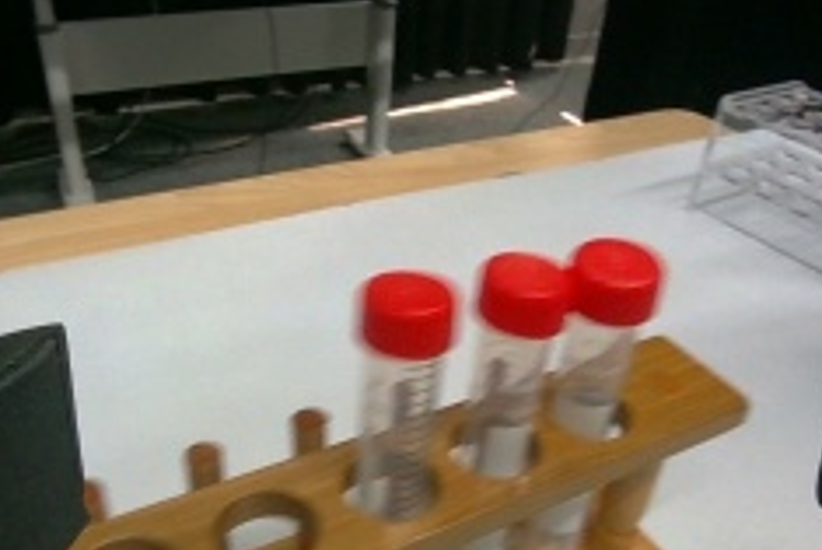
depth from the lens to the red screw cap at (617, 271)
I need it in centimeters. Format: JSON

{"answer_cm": 16.6}

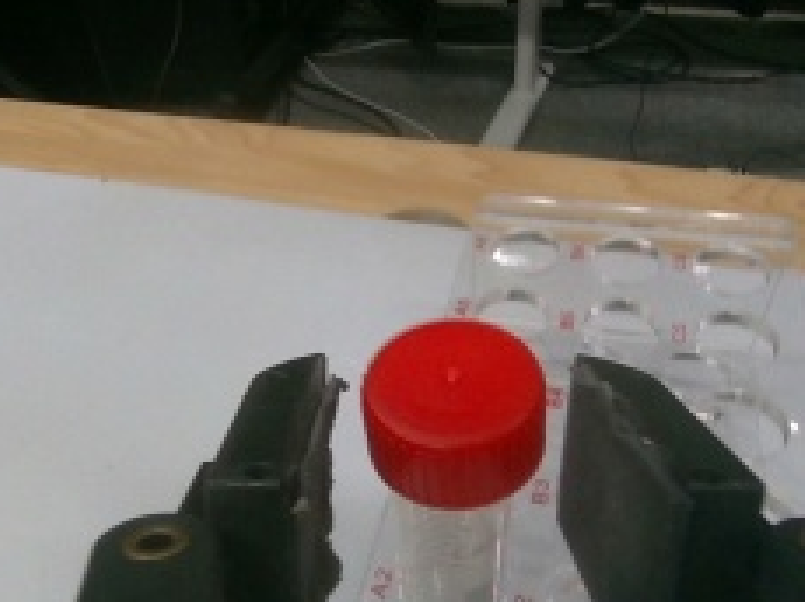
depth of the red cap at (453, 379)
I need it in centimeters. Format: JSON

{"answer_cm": 8.5}

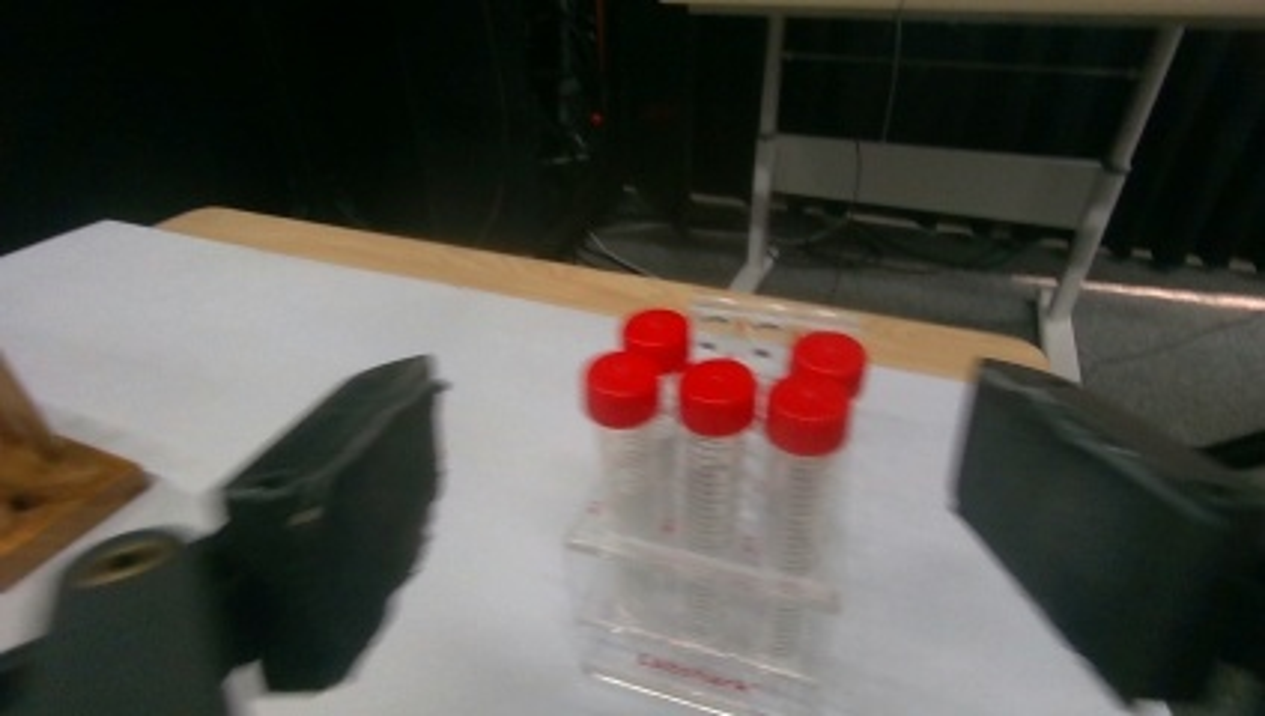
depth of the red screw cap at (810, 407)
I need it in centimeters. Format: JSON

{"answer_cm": 15.6}

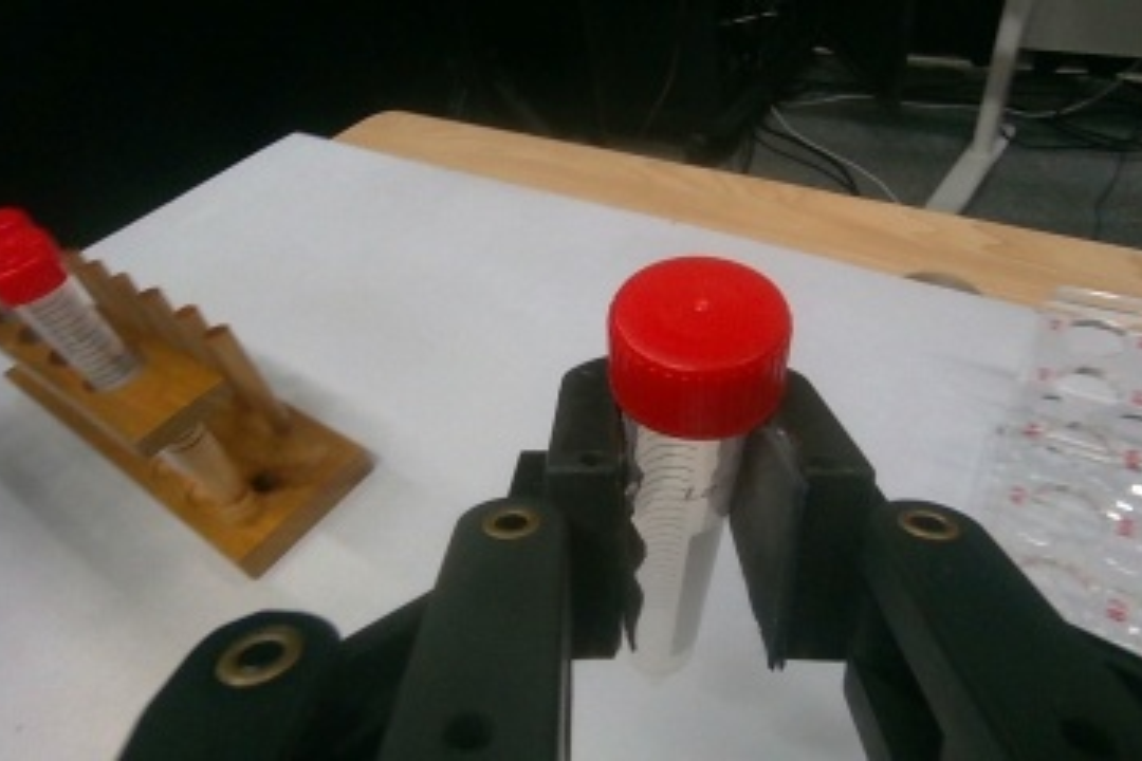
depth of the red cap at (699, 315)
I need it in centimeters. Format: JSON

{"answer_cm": 7.0}

